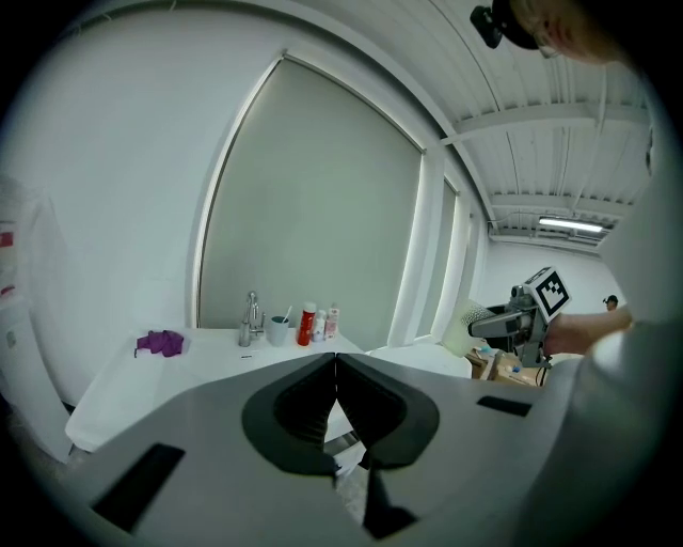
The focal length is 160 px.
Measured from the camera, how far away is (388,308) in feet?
4.472

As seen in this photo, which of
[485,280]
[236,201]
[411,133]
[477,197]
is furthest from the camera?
[485,280]

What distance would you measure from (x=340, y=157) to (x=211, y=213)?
79.9 cm

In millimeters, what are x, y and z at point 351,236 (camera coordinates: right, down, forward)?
(76, -245, 1031)

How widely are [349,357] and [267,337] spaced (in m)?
0.750

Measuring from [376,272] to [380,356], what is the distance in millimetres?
660

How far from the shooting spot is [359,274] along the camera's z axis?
1.118 m

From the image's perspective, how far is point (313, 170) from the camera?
0.816m

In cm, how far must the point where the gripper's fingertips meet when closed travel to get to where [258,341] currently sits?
71.2

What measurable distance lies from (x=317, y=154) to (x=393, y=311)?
4.415 feet

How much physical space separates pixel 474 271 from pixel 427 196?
6.050 feet

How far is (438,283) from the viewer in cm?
181.6

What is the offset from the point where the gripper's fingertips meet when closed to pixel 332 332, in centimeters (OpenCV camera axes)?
(-4.9, 26.4, 73.1)

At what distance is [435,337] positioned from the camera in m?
1.929

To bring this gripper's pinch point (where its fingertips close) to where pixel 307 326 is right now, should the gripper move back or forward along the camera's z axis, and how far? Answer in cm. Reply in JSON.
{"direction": "forward", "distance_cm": 63.5}

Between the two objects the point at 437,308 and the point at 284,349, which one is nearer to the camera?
the point at 284,349

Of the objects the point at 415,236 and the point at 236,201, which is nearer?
the point at 236,201

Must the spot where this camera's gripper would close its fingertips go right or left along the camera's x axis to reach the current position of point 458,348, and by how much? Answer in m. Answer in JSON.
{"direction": "right", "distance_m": 0.201}

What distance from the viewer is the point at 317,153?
0.804 m

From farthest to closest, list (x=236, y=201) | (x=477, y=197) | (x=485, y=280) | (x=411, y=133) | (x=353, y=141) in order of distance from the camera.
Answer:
(x=485, y=280)
(x=477, y=197)
(x=411, y=133)
(x=353, y=141)
(x=236, y=201)

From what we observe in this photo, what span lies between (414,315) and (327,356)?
1442 mm

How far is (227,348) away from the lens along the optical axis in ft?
1.771

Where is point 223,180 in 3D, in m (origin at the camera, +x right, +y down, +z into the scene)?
(-0.547, -0.444, 0.597)

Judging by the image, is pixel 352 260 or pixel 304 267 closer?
pixel 304 267

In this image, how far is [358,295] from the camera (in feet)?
3.761

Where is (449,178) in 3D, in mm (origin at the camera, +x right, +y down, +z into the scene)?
(1335, -1161, 1571)

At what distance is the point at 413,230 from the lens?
1343 millimetres
